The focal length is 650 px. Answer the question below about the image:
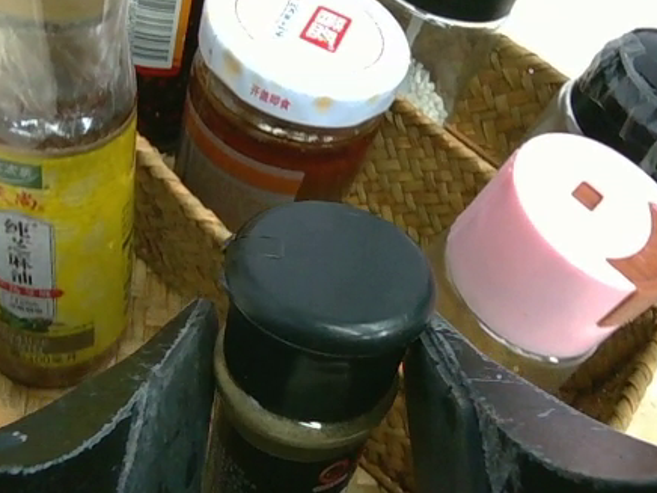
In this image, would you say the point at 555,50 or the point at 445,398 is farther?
the point at 555,50

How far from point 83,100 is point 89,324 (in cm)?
7.5

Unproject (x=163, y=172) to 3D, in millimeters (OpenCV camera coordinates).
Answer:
(-47, -21, 184)

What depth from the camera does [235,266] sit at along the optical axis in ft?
0.39

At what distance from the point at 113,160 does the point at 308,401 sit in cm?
6.4

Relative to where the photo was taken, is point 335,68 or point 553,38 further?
point 553,38

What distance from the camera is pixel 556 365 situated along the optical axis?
0.17 meters

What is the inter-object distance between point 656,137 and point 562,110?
1.37 inches

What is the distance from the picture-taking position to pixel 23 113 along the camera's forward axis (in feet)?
0.38

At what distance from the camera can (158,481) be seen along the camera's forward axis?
0.09 m

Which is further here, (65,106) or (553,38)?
(553,38)

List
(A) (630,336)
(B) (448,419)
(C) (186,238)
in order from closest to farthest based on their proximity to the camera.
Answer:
(B) (448,419)
(C) (186,238)
(A) (630,336)

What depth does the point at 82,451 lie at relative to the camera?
2.61 inches

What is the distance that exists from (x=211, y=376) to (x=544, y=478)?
3.44 inches

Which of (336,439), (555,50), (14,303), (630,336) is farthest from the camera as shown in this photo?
(555,50)

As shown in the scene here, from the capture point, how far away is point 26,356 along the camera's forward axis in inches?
7.01

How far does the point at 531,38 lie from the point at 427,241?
9.09 inches

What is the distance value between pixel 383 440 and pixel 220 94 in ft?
0.37

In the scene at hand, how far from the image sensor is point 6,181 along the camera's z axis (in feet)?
0.42

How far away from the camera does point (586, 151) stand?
16.4 cm

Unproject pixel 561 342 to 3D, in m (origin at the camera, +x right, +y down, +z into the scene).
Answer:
(0.055, 0.023, 0.155)

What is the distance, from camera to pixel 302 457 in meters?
0.13

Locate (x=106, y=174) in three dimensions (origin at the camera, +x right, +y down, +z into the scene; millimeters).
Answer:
(-47, -15, 136)
